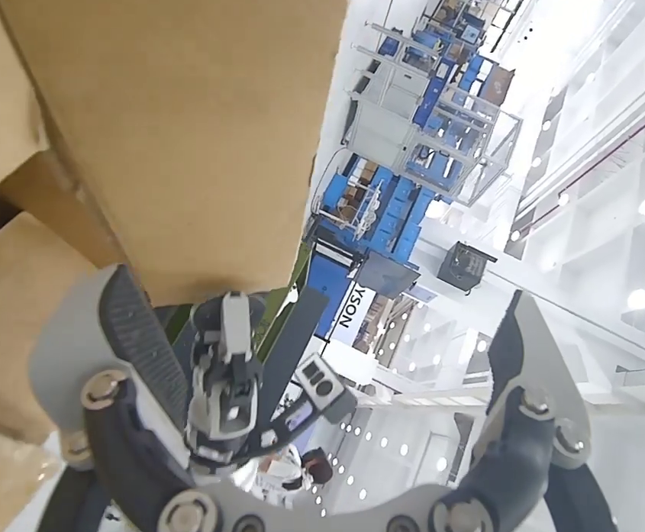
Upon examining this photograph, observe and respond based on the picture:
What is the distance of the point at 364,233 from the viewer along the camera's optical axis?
5670 millimetres

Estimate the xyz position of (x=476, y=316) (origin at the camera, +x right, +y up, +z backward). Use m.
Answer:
(2.337, -0.761, -5.441)

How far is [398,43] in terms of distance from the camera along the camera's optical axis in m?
4.232

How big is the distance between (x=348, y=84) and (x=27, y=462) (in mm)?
4356

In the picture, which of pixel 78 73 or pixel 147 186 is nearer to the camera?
pixel 78 73

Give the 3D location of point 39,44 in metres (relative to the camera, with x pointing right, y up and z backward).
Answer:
(-0.105, 0.082, -0.132)

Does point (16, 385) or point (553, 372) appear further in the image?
point (16, 385)

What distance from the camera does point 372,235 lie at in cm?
563.0

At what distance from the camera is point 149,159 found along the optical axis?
188 mm

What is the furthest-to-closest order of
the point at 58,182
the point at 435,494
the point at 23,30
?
the point at 58,182, the point at 23,30, the point at 435,494

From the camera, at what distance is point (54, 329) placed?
87mm

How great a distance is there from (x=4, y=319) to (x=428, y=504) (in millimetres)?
291

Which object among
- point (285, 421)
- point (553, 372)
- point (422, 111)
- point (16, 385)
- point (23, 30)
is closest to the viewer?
point (553, 372)

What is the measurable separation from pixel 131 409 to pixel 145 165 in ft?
0.493

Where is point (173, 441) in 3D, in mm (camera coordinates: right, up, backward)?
(-35, -41, -84)

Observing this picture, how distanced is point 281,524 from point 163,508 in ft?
0.071

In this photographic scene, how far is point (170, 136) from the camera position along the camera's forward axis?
0.179 m

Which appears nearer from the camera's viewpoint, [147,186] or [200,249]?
[147,186]

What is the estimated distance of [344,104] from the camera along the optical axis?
428.9 centimetres

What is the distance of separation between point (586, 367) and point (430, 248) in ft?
9.346

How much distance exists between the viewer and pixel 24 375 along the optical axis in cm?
24.5

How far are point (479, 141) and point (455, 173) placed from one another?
1.733 ft

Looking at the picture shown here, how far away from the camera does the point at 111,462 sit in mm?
68
